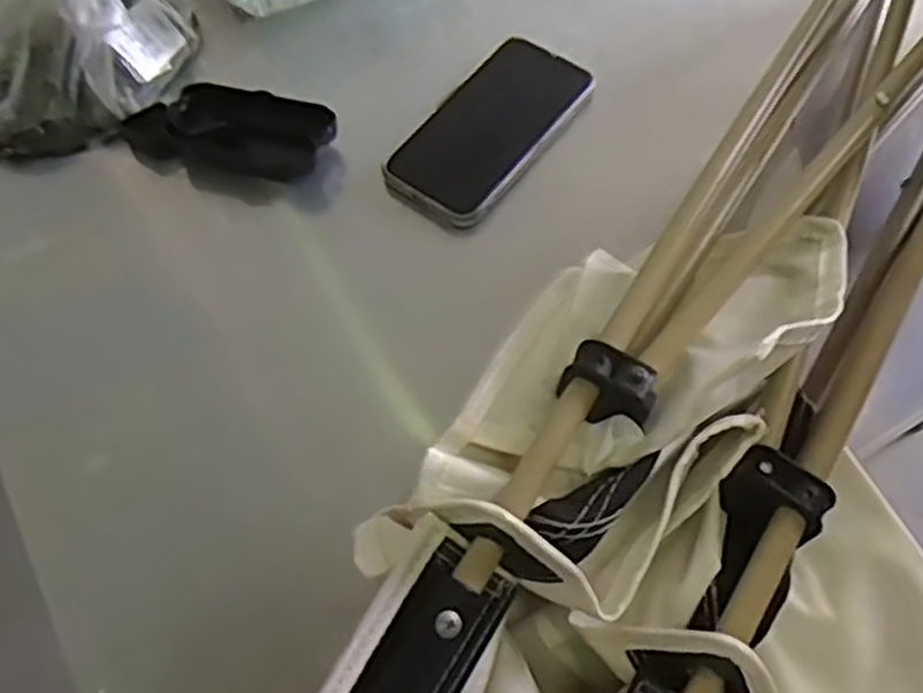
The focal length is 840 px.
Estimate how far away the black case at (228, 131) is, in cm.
56.6
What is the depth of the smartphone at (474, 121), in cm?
55.6
